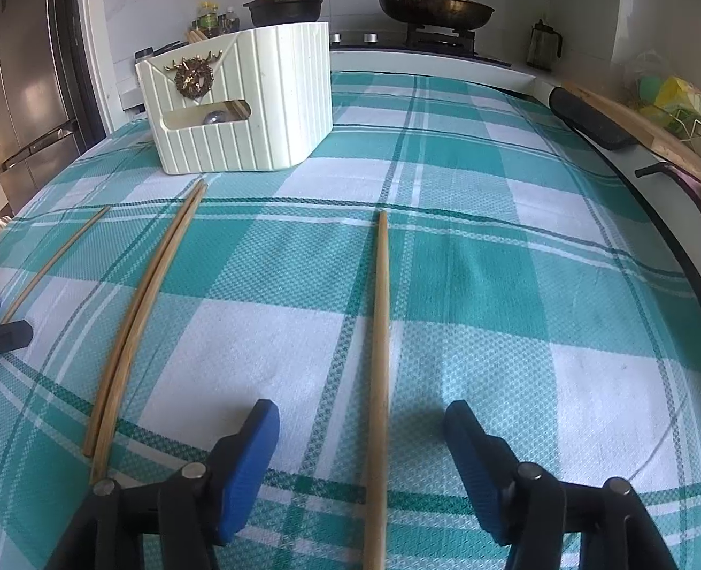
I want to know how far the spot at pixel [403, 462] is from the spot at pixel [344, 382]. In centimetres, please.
4.1 cm
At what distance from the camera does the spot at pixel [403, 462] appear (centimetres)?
10.5 cm
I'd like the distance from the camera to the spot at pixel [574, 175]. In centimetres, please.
27.6 cm
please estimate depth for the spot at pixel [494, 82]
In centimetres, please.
55.1 cm
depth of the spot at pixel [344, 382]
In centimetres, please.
12.9 cm
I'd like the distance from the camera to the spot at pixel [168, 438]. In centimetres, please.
11.1 cm
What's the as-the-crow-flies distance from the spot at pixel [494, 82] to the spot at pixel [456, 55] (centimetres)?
13.5 cm
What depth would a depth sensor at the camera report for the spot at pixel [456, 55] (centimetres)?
60.8 cm
